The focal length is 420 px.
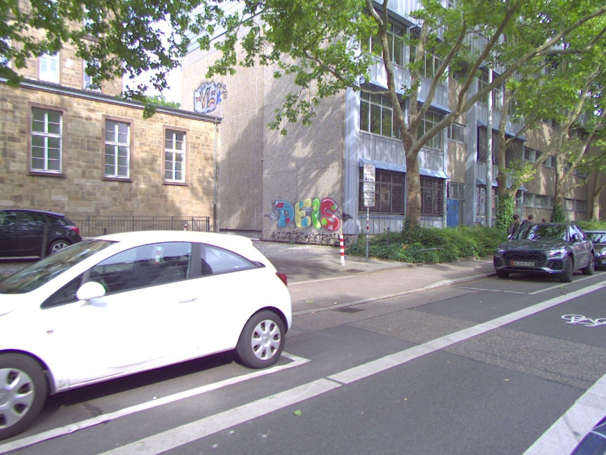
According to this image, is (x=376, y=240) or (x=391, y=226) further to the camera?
(x=391, y=226)

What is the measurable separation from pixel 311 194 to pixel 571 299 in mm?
13712

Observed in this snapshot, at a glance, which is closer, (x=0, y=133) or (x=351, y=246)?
(x=351, y=246)

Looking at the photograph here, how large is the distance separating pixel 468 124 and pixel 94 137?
23517 millimetres

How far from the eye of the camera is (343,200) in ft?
66.3

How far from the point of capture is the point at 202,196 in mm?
26362

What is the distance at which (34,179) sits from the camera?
19.5 metres

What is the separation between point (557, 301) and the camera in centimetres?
901

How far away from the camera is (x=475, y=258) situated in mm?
17269

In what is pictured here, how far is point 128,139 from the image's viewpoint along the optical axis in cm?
2301

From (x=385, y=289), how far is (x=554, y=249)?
5.19 m

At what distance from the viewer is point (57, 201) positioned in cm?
2022

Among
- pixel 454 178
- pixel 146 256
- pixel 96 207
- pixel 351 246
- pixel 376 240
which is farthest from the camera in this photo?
pixel 454 178

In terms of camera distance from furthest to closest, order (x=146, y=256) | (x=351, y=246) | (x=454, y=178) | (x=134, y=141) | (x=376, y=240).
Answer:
(x=454, y=178) > (x=134, y=141) > (x=376, y=240) > (x=351, y=246) > (x=146, y=256)

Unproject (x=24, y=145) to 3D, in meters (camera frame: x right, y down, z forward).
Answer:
(-13.30, -3.79, 19.12)

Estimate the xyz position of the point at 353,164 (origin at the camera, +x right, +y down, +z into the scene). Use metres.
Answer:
(2.32, -2.80, 19.91)

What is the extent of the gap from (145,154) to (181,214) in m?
4.08

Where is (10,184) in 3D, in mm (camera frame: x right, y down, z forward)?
(-13745, -1940, 18735)

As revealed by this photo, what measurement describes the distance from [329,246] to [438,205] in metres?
9.00

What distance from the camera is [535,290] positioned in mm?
10265

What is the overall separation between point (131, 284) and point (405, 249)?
12.1 metres

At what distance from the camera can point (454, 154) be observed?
28018 millimetres

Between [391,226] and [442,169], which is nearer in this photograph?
[391,226]
